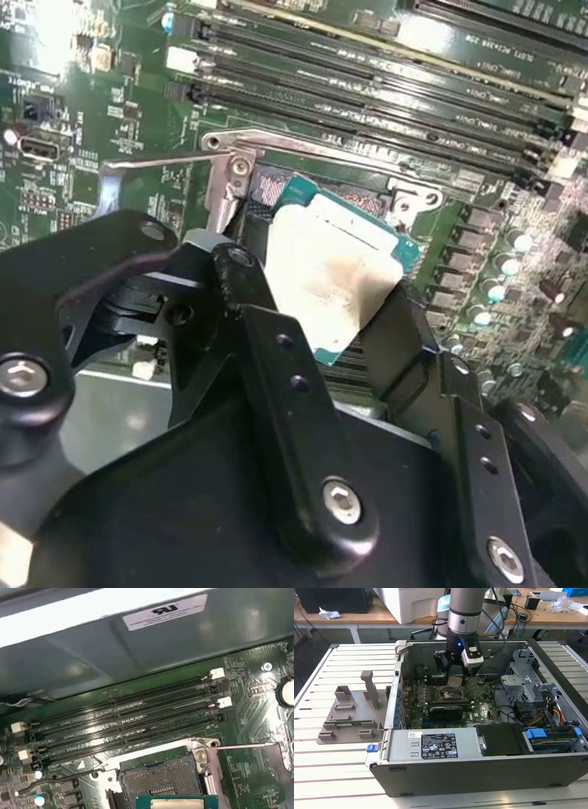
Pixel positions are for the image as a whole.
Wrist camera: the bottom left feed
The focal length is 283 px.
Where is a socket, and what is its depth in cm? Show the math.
Location: (158, 783)
Edges: (125, 798), (198, 778)
Size in pixels = sqrt((198 - 125)**2 + (798 - 778)**2) = 76 px
Physical size ~ 5.7 cm
Distance = focal length * physical size / size in pixels = 283 * 5.7 / 76 = 21.2 cm
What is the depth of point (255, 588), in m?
0.100
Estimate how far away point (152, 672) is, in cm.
20.9
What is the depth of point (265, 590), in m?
0.105
